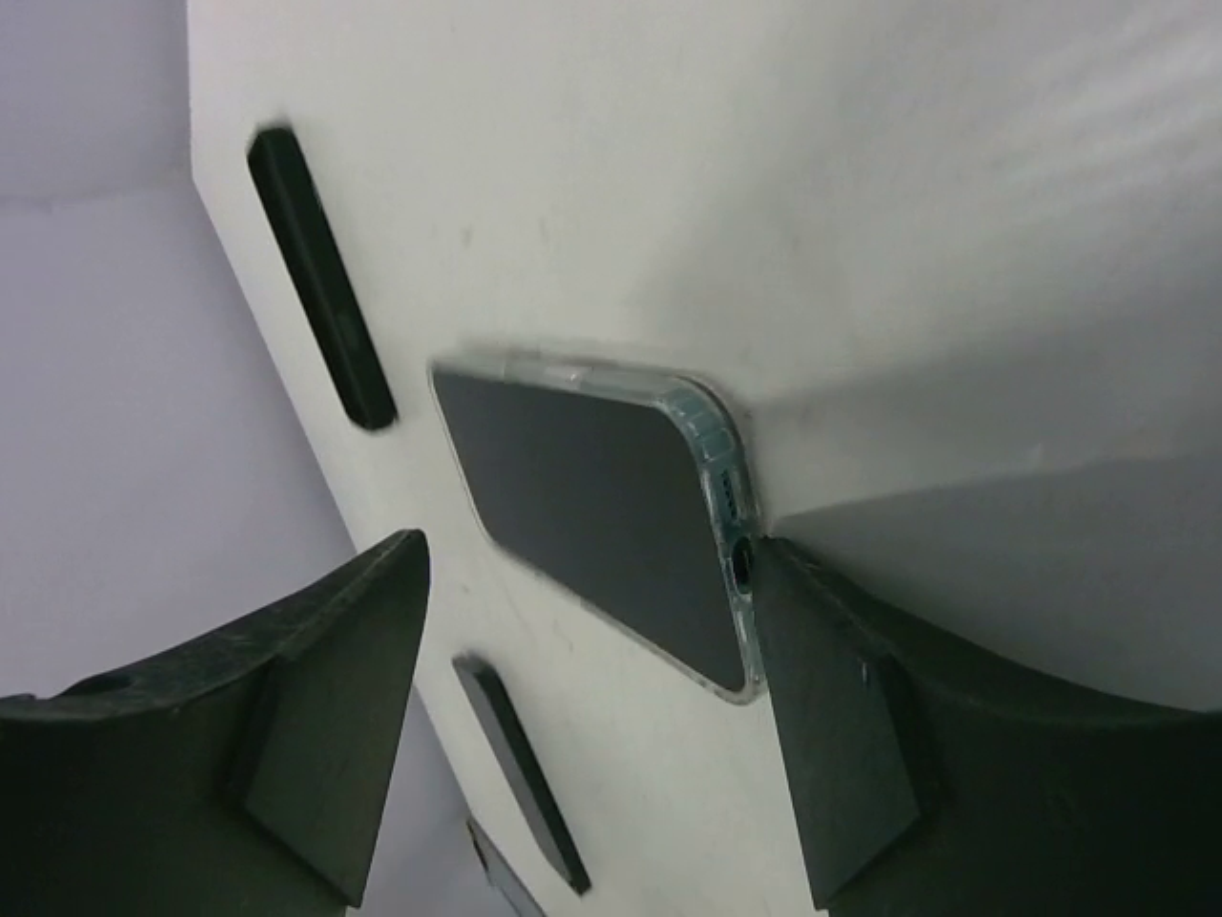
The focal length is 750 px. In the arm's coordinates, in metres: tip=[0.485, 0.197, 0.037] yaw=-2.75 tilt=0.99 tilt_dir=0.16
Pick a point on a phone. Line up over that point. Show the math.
Phone: pixel (604, 469)
Going straight down, the gripper lands at: (675, 510)
Offset right in the image ≈ -0.027 m
Offset up in the image ≈ -0.007 m (as if seen from straight overhead; perspective puts the point's pixel above the landing spot)
Image right, in the arm's axes = (cos(yaw), sin(yaw)) = (cos(-2.75), sin(-2.75)) = (-0.924, -0.382)
Image up, in the arm's axes = (-sin(yaw), cos(yaw)) = (0.382, -0.924)
Move = offset right * image right + offset up * image up = -0.027 * (-0.924, -0.382) + (-0.007) * (0.382, -0.924) = (0.022, 0.017) m
Target = tip + move = (0.485, 0.197) + (0.022, 0.017) = (0.507, 0.214) m
Distance to move = sqrt(0.022^2 + 0.017^2) = 0.028 m
Lined up to begin with (within 0.02 m)? 0.028 >= 0.02, so no
